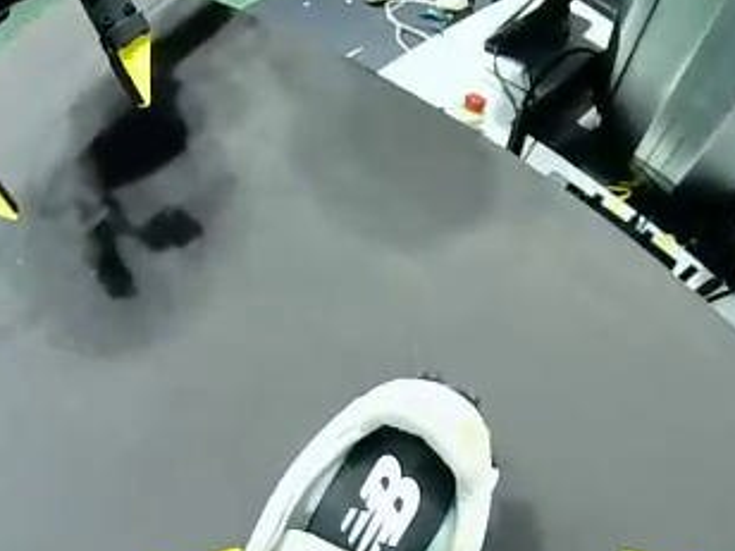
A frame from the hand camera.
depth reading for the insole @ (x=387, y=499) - 224 millimetres
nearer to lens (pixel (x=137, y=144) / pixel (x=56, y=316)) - pixel (x=56, y=316)
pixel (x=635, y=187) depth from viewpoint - 650 millimetres
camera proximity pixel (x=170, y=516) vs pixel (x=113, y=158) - pixel (x=170, y=516)
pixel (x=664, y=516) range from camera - 245 millimetres
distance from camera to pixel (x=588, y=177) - 653 millimetres
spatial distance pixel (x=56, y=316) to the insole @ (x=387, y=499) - 284 millimetres
